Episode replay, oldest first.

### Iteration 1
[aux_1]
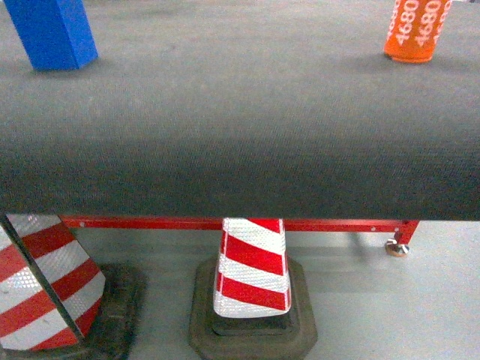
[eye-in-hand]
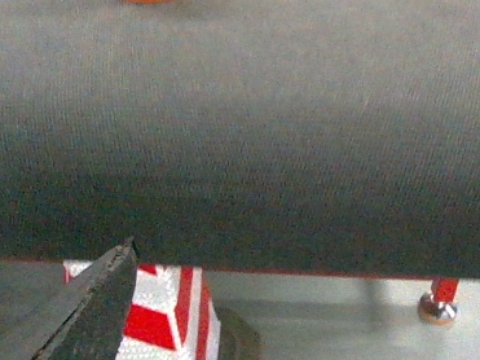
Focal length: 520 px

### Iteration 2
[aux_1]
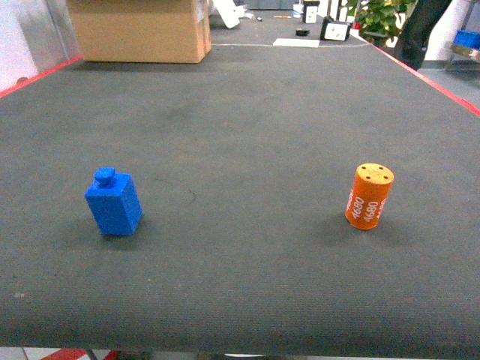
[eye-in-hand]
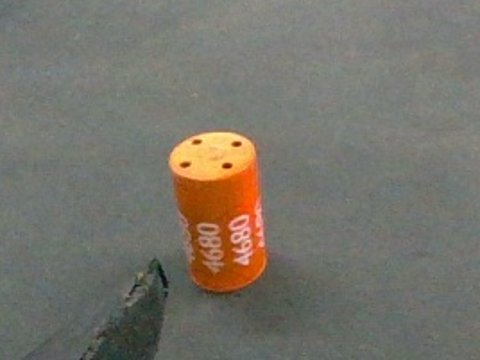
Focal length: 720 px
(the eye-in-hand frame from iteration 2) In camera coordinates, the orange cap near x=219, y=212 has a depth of 39 cm.
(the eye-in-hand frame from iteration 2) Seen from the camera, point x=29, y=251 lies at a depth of 47 cm.
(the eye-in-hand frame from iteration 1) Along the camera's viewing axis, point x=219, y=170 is 21 cm out.
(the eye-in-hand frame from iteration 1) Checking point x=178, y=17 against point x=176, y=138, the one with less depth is point x=176, y=138.
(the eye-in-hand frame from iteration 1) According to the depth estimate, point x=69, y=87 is 22 cm from the camera.
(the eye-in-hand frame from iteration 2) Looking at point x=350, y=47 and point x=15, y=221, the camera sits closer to point x=15, y=221.
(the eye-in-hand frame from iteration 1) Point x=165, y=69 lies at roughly 23 cm from the camera.
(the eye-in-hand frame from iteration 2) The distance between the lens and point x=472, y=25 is 72 cm.
